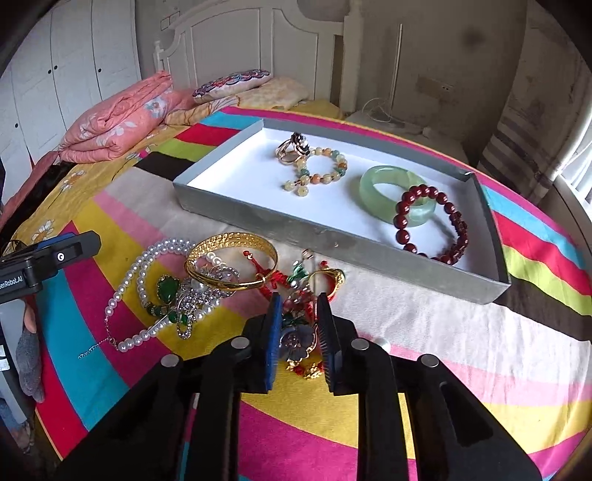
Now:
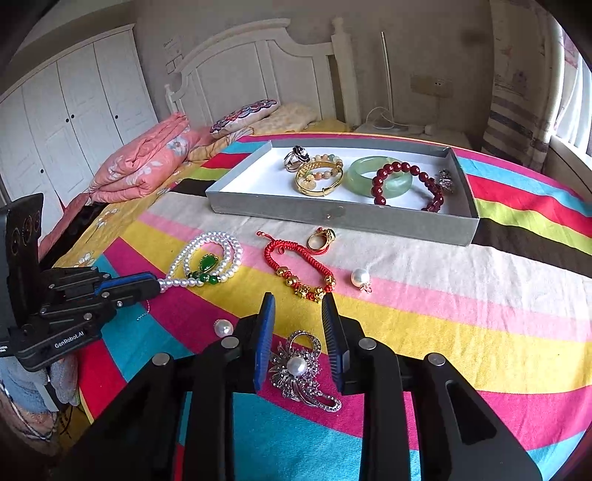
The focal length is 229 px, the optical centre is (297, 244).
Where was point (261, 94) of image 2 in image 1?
[254, 63]
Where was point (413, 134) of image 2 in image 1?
[410, 133]
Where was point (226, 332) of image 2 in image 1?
hidden
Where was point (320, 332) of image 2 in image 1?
[323, 414]
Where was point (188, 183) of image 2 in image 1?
[157, 158]
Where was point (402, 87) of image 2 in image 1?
[407, 84]
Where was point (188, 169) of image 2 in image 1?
[163, 133]
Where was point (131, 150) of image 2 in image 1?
[106, 107]
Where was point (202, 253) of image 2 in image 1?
[160, 270]
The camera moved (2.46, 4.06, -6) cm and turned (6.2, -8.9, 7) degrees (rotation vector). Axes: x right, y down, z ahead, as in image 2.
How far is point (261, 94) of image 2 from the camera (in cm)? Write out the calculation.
Same point in image 1: (254, 63)
Lens distortion: too large to triangulate
Depth by eye ≈ 112.0 cm
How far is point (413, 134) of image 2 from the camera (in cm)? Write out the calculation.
Same point in image 1: (410, 133)
Lens distortion: too large to triangulate
Depth by eye ≈ 76.3 cm
